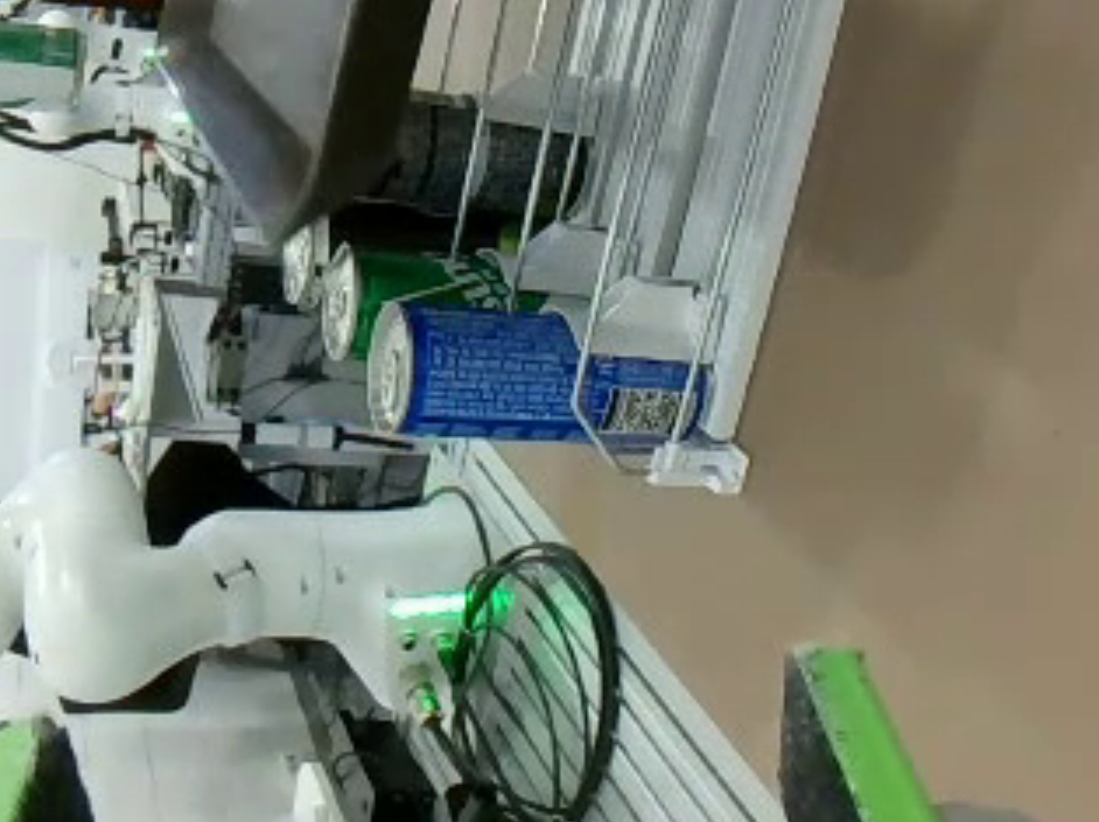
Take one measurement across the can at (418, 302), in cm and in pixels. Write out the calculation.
Physical span ≈ 9.7 cm
Endpoints: (323, 302), (540, 302)
Apparent span = 540 - 323 = 217 px
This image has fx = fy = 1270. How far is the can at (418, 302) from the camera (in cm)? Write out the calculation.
Depth = focal length × physical span / apparent span = 1270 × 9.7 / 217 = 56.8 cm
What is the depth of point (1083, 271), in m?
0.355
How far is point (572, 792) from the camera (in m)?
0.925
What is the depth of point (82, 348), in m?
2.761
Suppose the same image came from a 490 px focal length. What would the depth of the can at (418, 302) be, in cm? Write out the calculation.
Depth = focal length × physical span / apparent span = 490 × 9.7 / 217 = 21.9 cm
